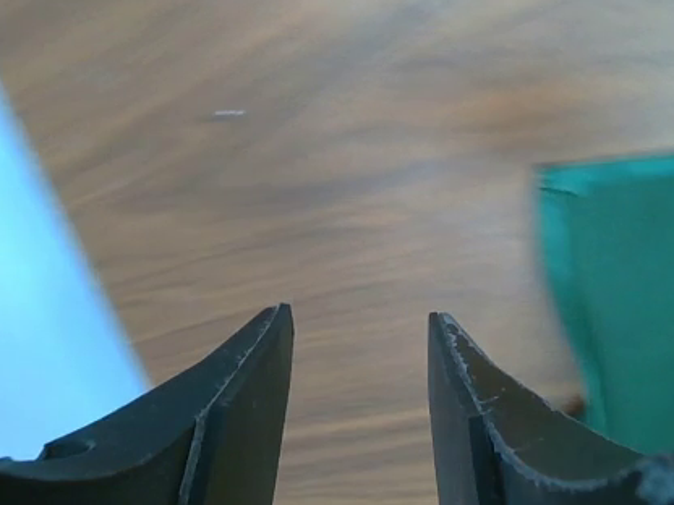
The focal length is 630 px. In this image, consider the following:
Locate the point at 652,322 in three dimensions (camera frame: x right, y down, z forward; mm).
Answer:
(117, 26, 226)

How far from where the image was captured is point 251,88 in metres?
0.235

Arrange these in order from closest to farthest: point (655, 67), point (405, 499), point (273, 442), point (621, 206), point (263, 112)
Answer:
point (273, 442) → point (655, 67) → point (621, 206) → point (263, 112) → point (405, 499)

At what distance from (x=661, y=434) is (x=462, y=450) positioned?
20.3 centimetres

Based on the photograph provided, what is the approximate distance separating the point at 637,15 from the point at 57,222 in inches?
9.64

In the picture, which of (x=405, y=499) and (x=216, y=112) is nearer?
(x=216, y=112)

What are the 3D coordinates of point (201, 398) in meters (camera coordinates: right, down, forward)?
(-0.019, 0.021, 0.093)

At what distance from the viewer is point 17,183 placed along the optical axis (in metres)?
0.283

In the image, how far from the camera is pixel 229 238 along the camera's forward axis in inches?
10.38

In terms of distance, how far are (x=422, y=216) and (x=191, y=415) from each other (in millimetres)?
161

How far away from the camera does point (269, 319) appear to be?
136mm

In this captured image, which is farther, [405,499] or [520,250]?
[405,499]

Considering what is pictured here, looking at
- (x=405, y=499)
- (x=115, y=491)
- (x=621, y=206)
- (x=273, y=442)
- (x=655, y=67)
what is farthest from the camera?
(x=405, y=499)

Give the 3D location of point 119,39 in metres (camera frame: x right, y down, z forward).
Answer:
(-0.082, -0.081, 0.242)

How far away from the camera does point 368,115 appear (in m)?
0.226

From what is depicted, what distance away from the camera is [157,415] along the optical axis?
3.44 inches

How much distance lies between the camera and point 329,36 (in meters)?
0.219

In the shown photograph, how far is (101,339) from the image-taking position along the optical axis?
0.306m

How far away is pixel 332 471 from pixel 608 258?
0.161m

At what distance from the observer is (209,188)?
25.7 cm

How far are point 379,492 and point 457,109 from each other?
0.181 meters

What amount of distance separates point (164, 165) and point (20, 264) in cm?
9.6

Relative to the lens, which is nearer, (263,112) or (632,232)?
(632,232)
